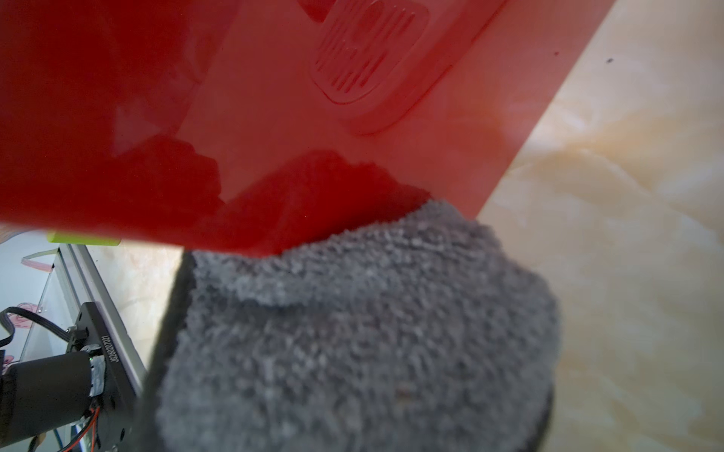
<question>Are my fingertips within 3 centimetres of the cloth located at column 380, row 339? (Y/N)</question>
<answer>N</answer>
